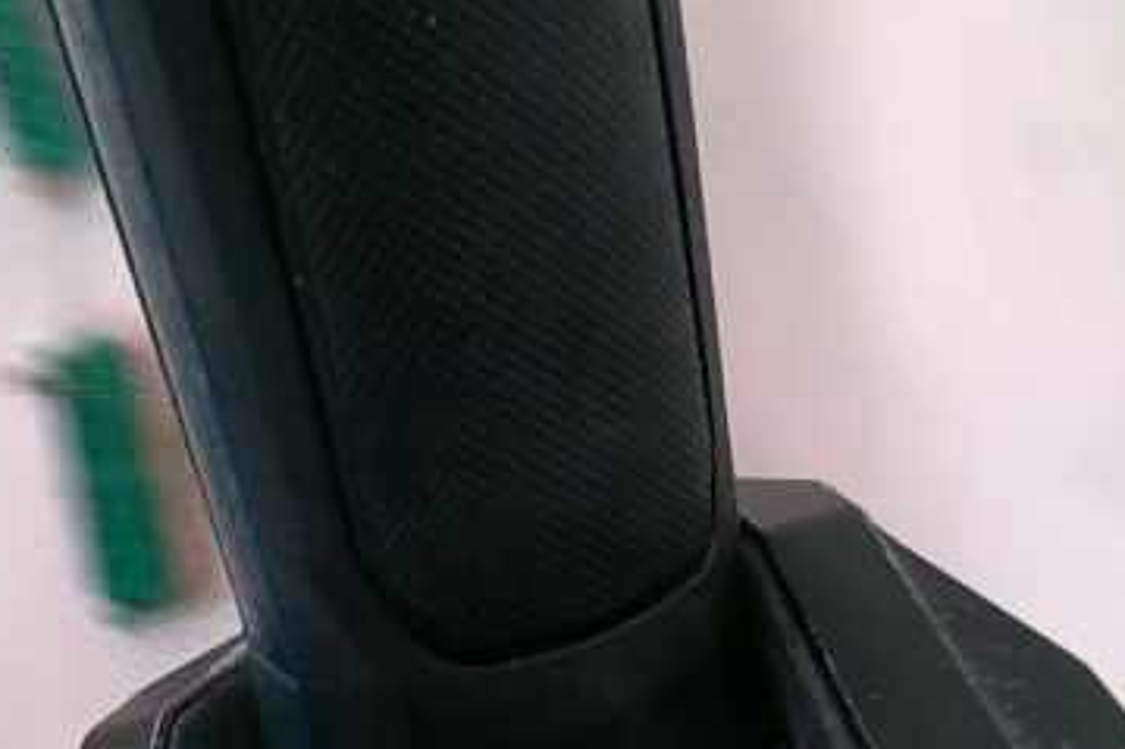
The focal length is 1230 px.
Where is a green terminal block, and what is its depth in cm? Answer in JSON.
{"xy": [86, 377], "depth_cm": 19.5}
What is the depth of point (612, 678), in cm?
7.2
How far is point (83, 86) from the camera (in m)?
0.06
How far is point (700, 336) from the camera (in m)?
0.07
